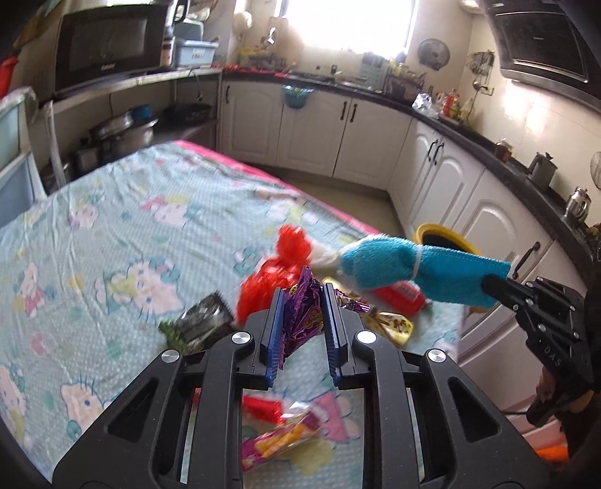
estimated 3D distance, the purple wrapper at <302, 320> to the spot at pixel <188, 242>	239 mm
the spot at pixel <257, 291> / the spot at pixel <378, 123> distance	1441 mm
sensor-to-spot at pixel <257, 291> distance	205 mm
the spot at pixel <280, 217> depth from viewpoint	366 mm
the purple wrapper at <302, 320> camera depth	115 mm
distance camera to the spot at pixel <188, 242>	293 mm
